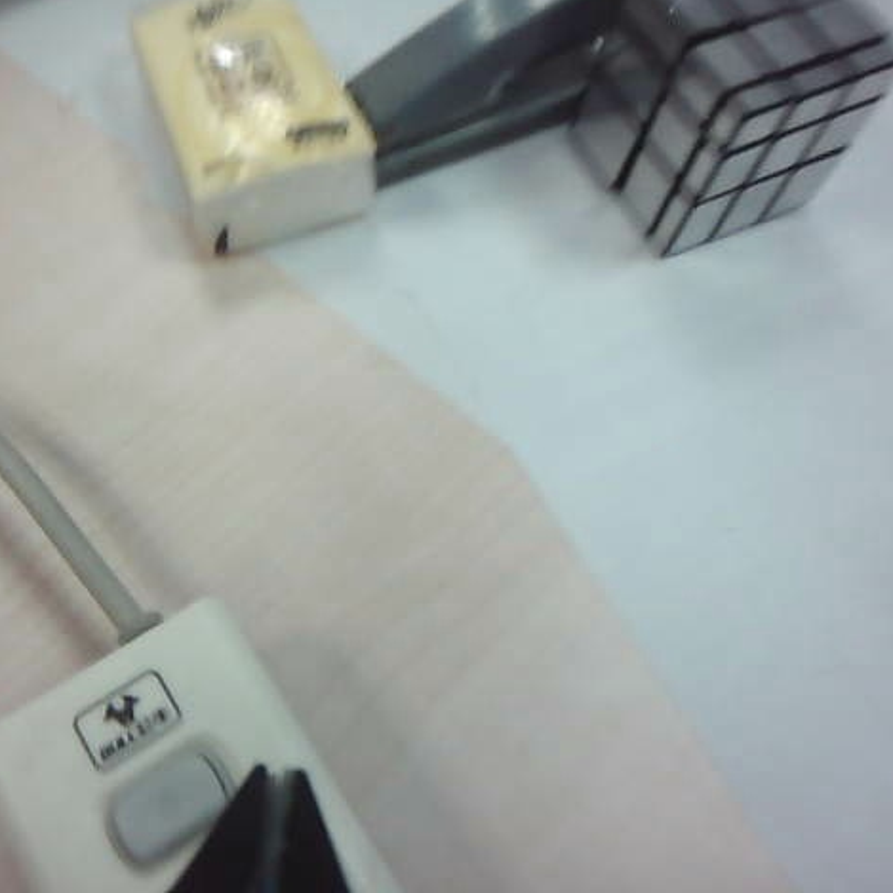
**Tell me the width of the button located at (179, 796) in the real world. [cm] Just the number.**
1.4

